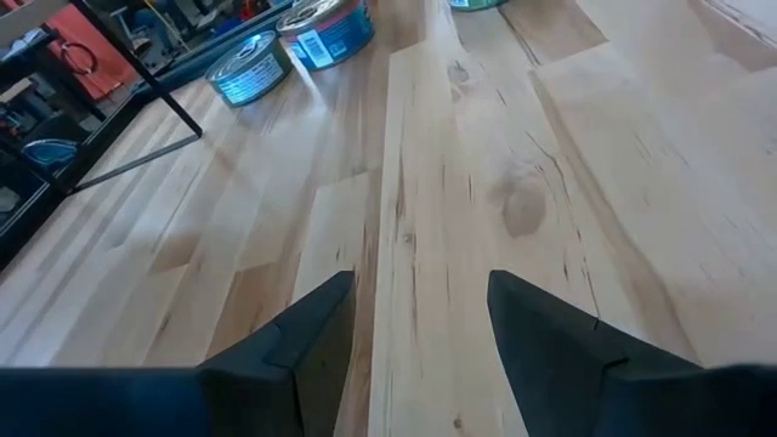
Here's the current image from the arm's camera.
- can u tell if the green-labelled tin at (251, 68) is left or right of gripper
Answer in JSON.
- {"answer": "left"}
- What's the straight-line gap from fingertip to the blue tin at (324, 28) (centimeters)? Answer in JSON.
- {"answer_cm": 29.6}
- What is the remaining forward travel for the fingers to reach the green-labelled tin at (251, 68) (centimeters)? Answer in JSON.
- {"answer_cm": 30.1}
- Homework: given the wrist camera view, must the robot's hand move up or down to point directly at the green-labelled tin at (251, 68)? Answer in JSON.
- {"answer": "up"}
